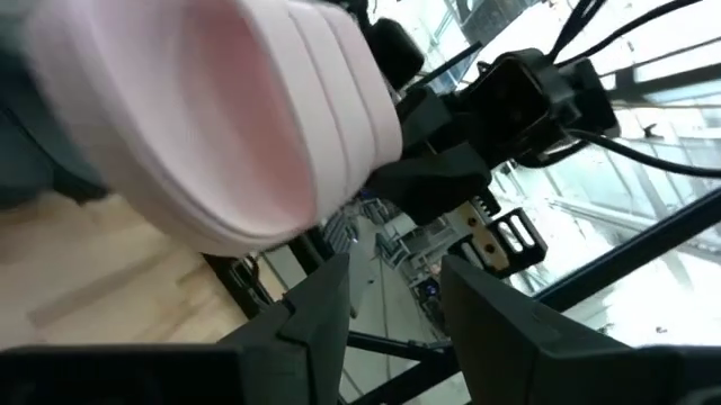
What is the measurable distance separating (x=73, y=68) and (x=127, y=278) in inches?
16.62

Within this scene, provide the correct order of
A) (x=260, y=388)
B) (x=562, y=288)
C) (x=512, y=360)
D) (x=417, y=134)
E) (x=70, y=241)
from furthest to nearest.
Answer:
(x=562, y=288), (x=70, y=241), (x=417, y=134), (x=512, y=360), (x=260, y=388)

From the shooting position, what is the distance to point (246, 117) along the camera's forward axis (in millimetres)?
122

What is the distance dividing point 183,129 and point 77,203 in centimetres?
43.1

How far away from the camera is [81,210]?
0.428 m

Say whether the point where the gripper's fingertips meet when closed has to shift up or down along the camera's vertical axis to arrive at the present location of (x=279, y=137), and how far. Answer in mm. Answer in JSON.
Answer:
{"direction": "up", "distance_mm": 43}

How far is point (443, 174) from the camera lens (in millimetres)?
202

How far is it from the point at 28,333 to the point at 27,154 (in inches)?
5.96

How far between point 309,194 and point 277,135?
0.076 feet

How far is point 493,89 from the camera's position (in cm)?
22.4

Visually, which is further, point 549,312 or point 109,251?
point 109,251

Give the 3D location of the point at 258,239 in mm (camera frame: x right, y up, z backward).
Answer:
(-36, -11, -126)

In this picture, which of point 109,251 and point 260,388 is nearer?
point 260,388

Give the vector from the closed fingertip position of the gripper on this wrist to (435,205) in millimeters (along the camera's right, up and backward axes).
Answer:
(33, 20, -109)

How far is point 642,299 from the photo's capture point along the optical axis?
11.465ft

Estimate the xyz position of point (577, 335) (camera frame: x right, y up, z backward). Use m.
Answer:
(0.035, -0.021, -0.060)

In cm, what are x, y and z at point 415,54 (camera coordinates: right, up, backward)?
(3.4, 10.0, -23.9)

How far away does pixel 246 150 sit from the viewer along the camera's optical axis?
0.123m

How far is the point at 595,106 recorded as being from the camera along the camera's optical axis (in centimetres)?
25.0

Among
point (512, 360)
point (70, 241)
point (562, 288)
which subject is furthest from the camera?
point (562, 288)

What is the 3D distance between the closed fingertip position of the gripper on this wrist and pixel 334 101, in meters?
0.074

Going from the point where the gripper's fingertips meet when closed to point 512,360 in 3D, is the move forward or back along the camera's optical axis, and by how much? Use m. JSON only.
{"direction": "back", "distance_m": 0.044}

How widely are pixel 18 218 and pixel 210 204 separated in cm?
38.4

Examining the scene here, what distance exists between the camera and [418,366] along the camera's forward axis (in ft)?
2.029

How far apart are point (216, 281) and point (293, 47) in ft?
1.787

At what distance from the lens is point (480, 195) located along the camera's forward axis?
22.4 cm

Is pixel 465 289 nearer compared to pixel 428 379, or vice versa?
pixel 465 289
